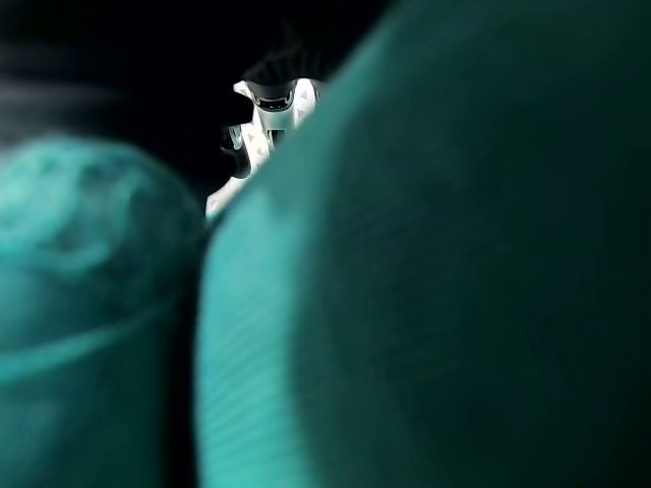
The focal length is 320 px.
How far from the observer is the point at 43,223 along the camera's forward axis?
0.271ft

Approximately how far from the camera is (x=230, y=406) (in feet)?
0.226

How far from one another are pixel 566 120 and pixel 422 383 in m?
0.048

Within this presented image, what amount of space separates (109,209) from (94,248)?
0.012m

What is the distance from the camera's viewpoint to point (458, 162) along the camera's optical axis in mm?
43

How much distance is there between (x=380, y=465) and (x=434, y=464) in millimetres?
11

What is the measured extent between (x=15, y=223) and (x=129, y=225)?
34 mm

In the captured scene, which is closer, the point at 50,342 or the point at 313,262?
the point at 313,262

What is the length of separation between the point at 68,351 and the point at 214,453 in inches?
1.60

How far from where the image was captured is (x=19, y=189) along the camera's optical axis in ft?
0.264

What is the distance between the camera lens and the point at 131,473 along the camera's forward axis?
0.214 ft

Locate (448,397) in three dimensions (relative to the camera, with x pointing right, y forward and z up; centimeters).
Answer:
(2.6, 6.0, -2.6)

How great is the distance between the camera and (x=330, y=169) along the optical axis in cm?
4.7

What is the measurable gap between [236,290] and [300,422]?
0.095ft

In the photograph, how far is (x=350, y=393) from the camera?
0.065 metres

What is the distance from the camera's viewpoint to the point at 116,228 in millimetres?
80

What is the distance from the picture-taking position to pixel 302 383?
61 mm

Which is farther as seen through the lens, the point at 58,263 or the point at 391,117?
the point at 58,263

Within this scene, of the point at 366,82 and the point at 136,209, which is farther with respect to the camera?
the point at 136,209

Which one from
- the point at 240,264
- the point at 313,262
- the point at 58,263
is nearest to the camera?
the point at 313,262

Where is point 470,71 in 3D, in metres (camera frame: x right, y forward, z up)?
(0.023, 0.045, 0.026)

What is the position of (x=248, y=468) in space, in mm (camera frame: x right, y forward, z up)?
(-12, 63, -42)

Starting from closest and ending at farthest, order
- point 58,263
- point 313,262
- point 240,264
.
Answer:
1. point 313,262
2. point 240,264
3. point 58,263
